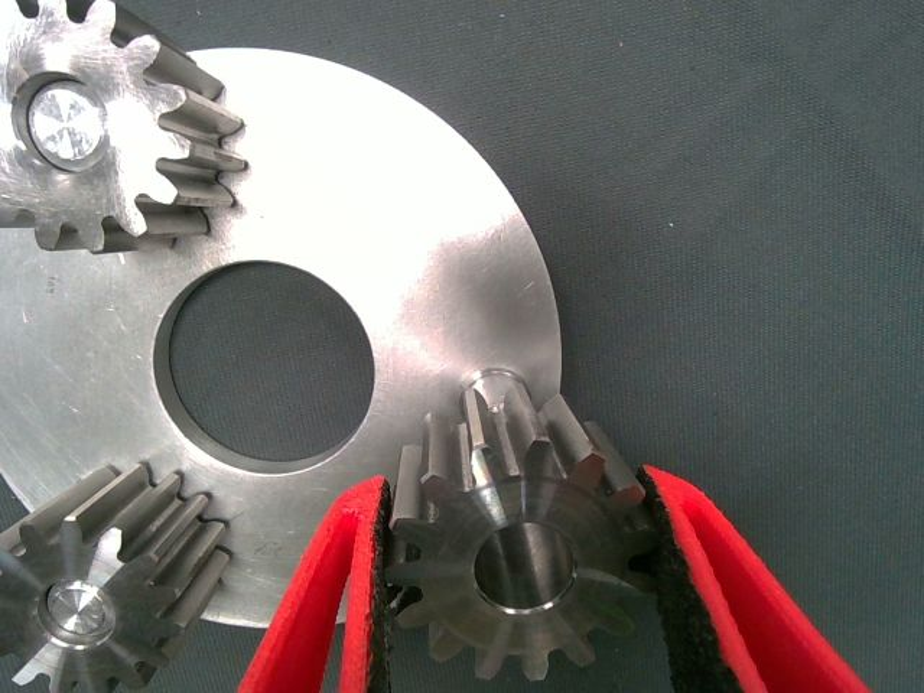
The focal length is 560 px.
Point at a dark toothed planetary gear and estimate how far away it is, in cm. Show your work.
Pixel: (521, 523)
Edge pixels: (394, 509), (647, 550)
Apparent size = √((647 - 394)² + (550 - 509)²) = 256 px
Physical size ≈ 3.9 cm
Depth = focal length × physical size / apparent size = 560 × 3.9 / 256 = 8.5 cm
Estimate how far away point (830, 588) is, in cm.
15.9
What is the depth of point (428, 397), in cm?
13.5
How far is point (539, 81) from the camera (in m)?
0.12
